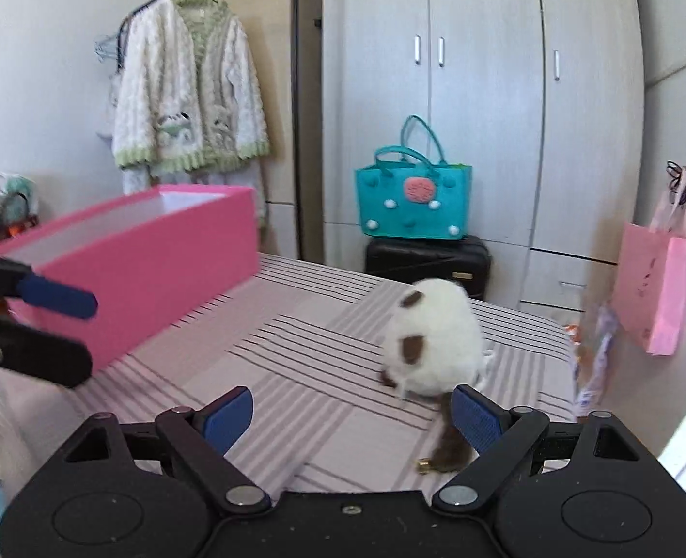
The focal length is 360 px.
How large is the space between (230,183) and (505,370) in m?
1.273

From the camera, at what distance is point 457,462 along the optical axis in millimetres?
184

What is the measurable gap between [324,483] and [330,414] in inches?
2.26

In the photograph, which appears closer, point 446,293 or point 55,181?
point 446,293

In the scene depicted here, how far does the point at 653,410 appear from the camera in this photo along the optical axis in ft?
1.797

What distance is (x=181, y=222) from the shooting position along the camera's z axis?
0.321m

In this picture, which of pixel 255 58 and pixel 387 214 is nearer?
pixel 387 214

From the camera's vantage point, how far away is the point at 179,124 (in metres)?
0.972

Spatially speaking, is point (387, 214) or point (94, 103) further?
point (94, 103)

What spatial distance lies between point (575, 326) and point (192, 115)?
142.9 cm

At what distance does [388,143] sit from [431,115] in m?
0.164

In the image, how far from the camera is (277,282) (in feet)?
1.422

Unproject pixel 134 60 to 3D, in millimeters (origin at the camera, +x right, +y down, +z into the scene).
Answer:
(-622, -672, 805)

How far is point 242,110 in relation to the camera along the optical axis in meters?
1.146

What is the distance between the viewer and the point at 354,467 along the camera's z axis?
0.629 feet

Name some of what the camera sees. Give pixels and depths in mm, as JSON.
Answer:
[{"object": "fluffy cardigan", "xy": [186, 95], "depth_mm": 960}, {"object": "cat", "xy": [433, 342], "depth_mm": 223}]

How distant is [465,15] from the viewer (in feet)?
2.719

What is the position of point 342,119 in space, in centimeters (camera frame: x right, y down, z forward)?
(-0.4, -51.7, 109.6)
